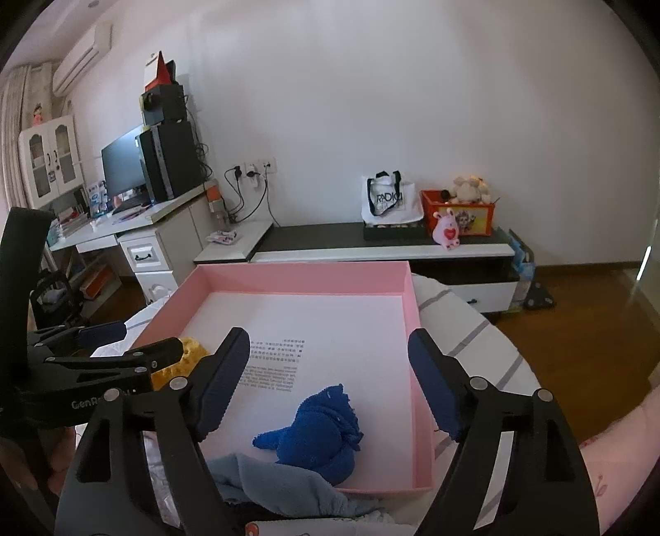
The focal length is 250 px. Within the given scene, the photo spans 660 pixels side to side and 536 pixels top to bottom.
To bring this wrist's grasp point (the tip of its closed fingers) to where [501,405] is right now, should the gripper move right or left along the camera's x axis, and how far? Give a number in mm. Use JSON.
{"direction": "right", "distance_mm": 49}

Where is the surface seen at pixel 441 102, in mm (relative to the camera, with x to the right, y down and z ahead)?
(619, -880, 1072)

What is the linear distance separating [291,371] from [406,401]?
107mm

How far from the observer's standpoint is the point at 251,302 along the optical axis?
31.7 centimetres

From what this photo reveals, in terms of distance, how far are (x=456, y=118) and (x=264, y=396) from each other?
1501 mm

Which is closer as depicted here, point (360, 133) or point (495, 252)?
point (495, 252)

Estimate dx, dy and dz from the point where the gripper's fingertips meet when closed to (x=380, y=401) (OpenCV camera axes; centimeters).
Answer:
(4.3, 7.5, 5.4)

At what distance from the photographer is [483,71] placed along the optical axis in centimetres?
91.0

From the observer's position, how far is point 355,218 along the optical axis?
1504mm

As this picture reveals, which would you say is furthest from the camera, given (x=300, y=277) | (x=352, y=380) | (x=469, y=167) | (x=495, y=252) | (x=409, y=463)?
(x=469, y=167)

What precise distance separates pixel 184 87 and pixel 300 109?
31.73 inches

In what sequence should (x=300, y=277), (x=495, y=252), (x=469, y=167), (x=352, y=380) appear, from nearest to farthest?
(x=352, y=380), (x=300, y=277), (x=495, y=252), (x=469, y=167)

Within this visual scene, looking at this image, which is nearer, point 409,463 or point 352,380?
point 409,463

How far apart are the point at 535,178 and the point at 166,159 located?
2.10 metres

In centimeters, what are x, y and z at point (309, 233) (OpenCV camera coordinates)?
(-8.8, -15.2, 124.6)

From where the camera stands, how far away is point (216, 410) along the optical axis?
0.06 metres

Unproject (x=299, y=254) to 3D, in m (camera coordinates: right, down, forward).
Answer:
(-0.117, -0.045, 1.070)

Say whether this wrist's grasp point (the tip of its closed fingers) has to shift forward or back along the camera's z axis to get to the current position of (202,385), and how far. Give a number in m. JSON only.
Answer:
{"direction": "back", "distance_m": 0.066}

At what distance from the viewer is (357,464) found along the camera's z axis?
0.14 metres

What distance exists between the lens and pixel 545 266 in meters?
1.40

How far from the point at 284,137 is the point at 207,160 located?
20.53 inches

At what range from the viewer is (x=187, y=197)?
106.4cm

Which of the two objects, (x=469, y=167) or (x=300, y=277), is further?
(x=469, y=167)

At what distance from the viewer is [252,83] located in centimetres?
113.4

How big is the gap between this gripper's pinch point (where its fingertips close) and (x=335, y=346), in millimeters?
124

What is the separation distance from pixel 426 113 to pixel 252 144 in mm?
997

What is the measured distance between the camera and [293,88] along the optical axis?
1.14m
